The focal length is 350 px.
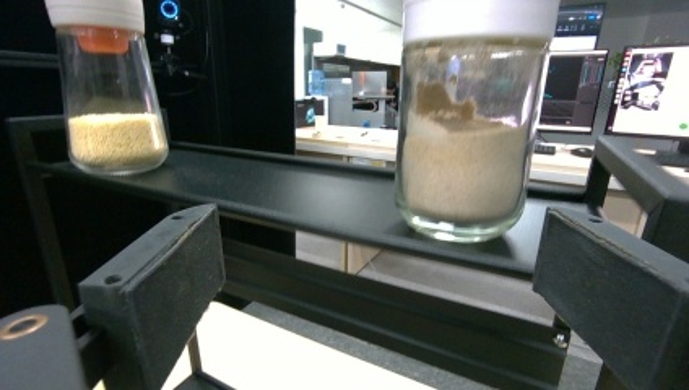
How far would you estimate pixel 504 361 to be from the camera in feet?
0.707

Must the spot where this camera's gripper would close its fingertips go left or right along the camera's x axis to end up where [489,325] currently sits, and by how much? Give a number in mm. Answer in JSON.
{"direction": "right", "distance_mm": 80}

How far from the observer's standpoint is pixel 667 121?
1.208m

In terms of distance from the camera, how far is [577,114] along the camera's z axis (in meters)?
1.444

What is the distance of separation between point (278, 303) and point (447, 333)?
140 millimetres

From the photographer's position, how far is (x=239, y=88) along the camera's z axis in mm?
1257

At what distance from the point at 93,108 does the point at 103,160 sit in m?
0.032

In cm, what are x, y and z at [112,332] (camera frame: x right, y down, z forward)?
(-4.0, 2.4, 6.1)

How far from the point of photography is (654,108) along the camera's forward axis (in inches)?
48.23

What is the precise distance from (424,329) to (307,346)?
0.965 ft

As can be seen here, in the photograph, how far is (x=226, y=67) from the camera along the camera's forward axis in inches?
47.22

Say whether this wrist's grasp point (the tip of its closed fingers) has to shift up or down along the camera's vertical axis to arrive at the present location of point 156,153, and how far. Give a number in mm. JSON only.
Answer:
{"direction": "up", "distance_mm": 34}

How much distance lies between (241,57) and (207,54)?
12.7 cm

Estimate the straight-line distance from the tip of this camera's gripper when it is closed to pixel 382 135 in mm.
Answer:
1695

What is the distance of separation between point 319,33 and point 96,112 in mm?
4986

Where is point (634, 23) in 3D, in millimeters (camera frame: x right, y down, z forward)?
(3537, -2090, 4278)

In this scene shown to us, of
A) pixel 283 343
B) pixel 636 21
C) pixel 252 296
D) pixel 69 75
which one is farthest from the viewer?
pixel 636 21

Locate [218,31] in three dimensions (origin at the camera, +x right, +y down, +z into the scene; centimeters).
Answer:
(-40.9, -53.4, 114.8)

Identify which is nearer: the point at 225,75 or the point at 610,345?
the point at 610,345

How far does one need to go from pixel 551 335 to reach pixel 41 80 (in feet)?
3.772

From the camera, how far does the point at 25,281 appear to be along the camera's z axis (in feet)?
2.476

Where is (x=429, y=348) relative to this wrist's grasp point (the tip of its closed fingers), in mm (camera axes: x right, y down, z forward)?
(49, 97, 125)

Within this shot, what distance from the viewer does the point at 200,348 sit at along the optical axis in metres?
0.474

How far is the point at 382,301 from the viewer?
24.4 cm

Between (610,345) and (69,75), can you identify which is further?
(69,75)

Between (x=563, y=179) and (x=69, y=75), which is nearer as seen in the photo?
(x=69, y=75)

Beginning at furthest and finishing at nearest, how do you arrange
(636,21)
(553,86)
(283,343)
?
(636,21) > (553,86) > (283,343)
